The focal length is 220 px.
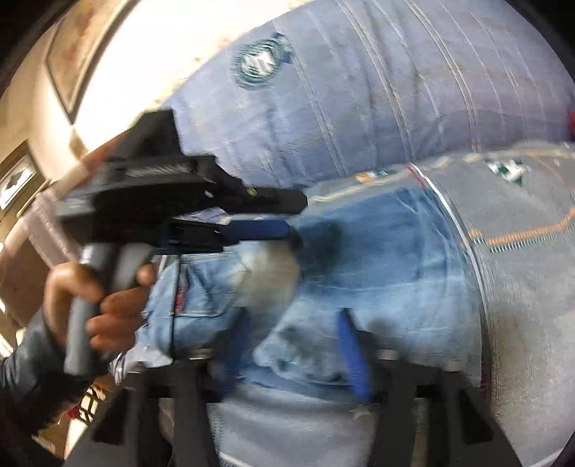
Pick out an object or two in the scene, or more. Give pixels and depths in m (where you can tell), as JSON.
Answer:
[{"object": "grey bed cover", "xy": [521, 269]}, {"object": "blue pillow", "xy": [395, 89], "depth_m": 0.270}, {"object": "jeans", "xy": [377, 258], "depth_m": 0.195}, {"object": "dark sleeve", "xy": [32, 366]}]

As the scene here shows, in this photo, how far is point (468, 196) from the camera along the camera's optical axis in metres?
0.184

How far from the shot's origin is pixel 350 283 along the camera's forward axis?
0.193m

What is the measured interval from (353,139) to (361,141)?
14 mm

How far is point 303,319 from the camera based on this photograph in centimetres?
18.9

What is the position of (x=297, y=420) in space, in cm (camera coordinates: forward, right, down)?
(13.0, 0.5, 12.5)

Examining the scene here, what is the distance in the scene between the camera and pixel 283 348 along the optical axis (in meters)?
0.176

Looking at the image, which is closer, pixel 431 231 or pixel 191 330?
pixel 431 231

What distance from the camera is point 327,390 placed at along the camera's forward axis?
13.7 cm

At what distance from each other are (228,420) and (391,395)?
169 mm

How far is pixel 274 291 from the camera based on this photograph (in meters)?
0.235

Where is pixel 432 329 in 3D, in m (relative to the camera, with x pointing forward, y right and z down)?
(0.118, 0.093, 0.051)

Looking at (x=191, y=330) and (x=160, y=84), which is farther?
(x=160, y=84)

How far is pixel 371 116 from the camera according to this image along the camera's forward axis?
0.315m

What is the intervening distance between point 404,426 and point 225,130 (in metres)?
0.545

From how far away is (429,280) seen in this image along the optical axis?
152mm

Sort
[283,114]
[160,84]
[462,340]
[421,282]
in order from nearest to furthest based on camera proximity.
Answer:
1. [462,340]
2. [421,282]
3. [283,114]
4. [160,84]

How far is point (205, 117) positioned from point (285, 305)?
1.597 ft
